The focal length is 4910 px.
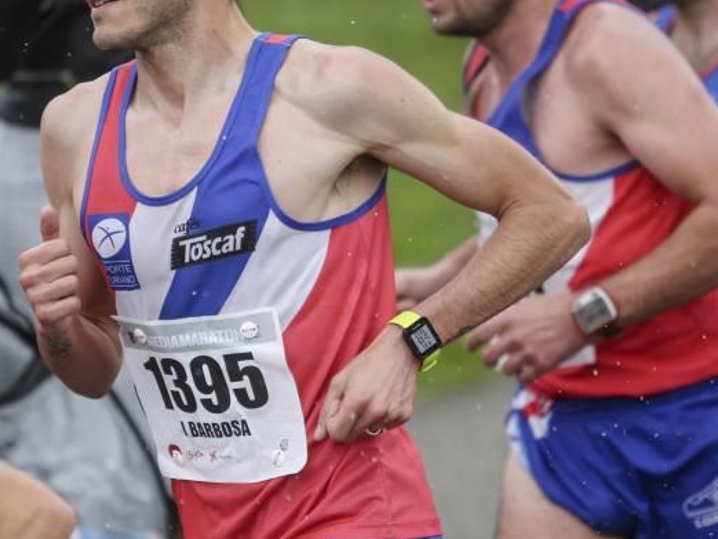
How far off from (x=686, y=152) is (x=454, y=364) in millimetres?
10984

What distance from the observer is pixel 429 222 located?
2610cm

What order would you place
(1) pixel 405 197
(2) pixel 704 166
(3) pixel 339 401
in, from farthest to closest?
1. (1) pixel 405 197
2. (2) pixel 704 166
3. (3) pixel 339 401

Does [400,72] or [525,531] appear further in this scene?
[525,531]

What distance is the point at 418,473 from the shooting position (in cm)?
936

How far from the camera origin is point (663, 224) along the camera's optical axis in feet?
36.7

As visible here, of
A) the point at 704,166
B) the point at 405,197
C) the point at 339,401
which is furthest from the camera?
the point at 405,197

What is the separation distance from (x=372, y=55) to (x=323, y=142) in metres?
0.25

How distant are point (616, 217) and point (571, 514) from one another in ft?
2.24

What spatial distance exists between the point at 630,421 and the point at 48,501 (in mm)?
3480

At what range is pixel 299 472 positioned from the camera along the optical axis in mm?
9126

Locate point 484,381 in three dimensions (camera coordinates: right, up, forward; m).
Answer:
(0.54, -0.48, 21.01)

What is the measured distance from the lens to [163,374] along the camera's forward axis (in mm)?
9377

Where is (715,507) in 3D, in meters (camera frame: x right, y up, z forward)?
(0.80, -0.53, 11.01)

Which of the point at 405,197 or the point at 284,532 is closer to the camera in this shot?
the point at 284,532

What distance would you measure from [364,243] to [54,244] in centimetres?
67

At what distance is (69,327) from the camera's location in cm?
961

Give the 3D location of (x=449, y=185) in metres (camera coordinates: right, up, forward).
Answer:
(0.17, 0.16, 9.37)

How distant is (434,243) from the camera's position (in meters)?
25.3

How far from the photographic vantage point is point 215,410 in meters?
9.22

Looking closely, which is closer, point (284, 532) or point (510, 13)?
point (284, 532)

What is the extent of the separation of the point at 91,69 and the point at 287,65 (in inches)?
173

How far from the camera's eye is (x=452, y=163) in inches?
367
